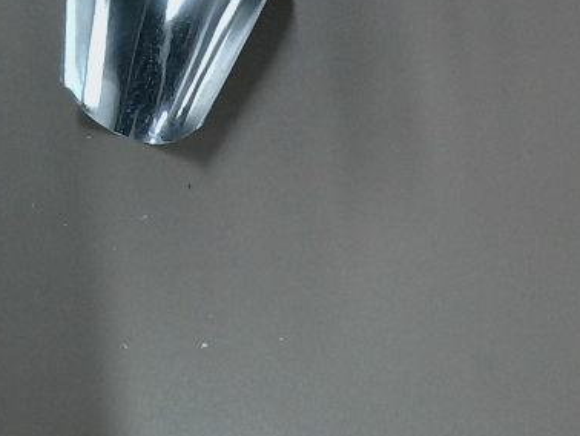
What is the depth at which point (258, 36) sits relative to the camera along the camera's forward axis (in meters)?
0.35

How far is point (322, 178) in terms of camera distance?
35.4cm

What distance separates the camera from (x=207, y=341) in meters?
0.35

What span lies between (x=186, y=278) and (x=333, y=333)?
78mm

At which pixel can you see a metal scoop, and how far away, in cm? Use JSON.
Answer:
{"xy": [168, 5], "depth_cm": 32.0}

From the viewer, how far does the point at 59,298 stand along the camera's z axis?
34.1 centimetres

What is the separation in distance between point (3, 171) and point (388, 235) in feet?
0.63

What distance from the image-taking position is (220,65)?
1.068 feet

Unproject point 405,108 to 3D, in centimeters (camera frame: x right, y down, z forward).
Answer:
(5.7, -5.4, 35.8)

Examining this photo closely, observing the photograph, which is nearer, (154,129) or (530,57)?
(154,129)

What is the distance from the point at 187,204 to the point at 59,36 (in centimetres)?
10.4

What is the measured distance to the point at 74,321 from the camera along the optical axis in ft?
1.12

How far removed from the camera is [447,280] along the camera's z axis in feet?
1.17

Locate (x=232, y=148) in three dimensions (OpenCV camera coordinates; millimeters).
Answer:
(-28, -34, 350)

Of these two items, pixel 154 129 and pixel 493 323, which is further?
pixel 493 323

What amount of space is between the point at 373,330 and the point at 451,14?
0.16 metres

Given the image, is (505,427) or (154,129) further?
(505,427)

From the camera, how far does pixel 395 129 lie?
35.8 centimetres
